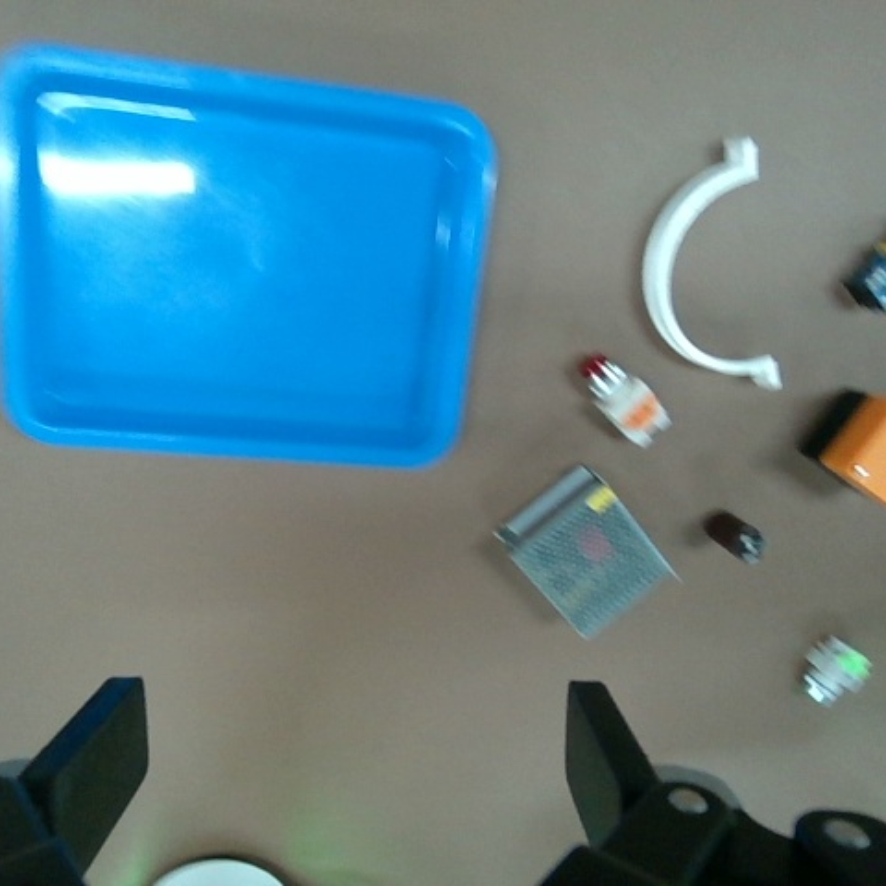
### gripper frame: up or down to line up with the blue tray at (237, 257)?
Shift up.

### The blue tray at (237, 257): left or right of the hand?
Should be left.

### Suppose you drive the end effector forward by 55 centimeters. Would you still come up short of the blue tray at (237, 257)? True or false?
False

